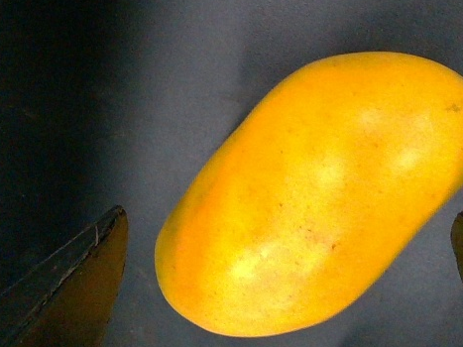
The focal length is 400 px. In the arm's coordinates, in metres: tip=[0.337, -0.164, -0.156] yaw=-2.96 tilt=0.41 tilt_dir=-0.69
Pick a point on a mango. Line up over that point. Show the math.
Mango: at (328, 192)
Spot straight below the gripper: (288, 223)
Error right in the image ≈ 0.010 m
Error up in the image ≈ 0.008 m
Image right, in the arm's axes = (cos(yaw), sin(yaw)) = (cos(-2.96), sin(-2.96)) = (-0.984, -0.181)
Image up, in the arm's axes = (-sin(yaw), cos(yaw)) = (0.181, -0.984)
Move = error right × image right + error up × image up = 0.010 × (-0.984, -0.181) + 0.008 × (0.181, -0.984) = (-0.008, -0.010) m
Target = tip + move = (0.337, -0.164) + (-0.008, -0.010) = (0.329, -0.174) m
Distance to move = √((-0.008)² + (-0.010)²) = 0.013 m
Lined up already (within 0.02 m)? 0.013 < 0.02, so yes
